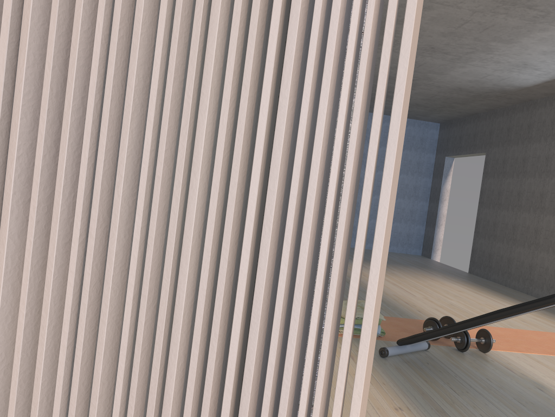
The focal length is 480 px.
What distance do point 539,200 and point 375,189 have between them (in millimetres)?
3599

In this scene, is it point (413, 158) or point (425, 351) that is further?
point (413, 158)

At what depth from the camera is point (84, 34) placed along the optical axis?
69 cm

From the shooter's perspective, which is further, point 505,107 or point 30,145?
point 505,107

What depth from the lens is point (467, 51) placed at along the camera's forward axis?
5.28m

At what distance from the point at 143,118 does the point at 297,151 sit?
24 centimetres

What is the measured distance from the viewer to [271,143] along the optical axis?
30.5 inches

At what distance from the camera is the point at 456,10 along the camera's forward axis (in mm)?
4231

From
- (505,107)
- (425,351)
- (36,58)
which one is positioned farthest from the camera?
(505,107)

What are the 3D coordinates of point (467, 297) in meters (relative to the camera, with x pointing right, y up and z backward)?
(2.30, -1.07, -5.82)

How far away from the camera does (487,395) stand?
108 inches

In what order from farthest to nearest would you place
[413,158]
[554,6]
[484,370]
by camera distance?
[413,158] > [554,6] > [484,370]

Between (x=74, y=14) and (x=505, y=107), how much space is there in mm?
8157

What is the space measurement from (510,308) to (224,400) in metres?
2.30

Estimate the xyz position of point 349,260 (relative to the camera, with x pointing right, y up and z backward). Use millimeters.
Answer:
(1157, -843, -7744)

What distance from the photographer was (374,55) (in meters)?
0.78

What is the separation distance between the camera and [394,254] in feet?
31.2

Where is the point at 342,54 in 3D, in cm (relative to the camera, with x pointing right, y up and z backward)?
(10, 25, -77)

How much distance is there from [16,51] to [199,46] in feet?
0.85

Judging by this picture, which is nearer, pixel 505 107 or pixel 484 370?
pixel 484 370

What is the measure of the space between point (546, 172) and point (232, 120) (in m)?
6.94

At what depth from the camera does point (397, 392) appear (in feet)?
8.55

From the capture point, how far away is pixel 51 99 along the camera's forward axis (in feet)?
2.24
